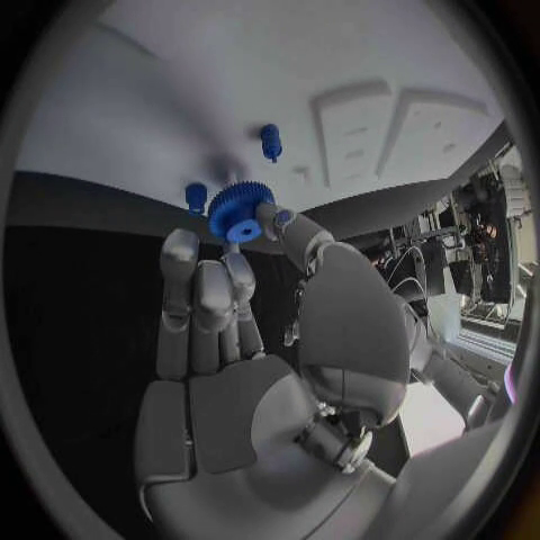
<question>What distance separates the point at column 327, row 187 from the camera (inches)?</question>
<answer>6.9 in</answer>
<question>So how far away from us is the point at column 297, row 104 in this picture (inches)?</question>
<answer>2.8 in</answer>
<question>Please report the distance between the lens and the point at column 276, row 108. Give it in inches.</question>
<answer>2.9 in</answer>
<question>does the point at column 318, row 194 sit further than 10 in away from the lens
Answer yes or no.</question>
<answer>No</answer>
